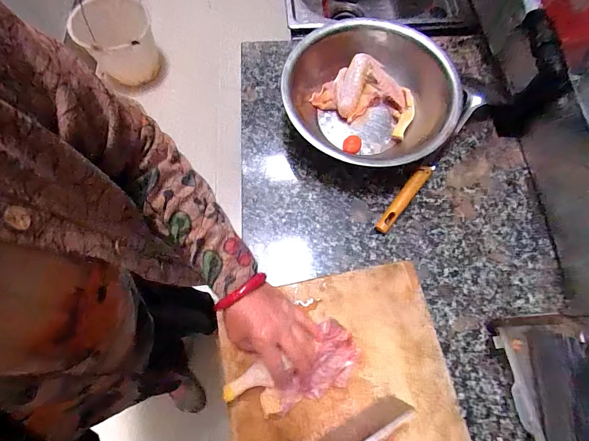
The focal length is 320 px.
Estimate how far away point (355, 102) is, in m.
0.547
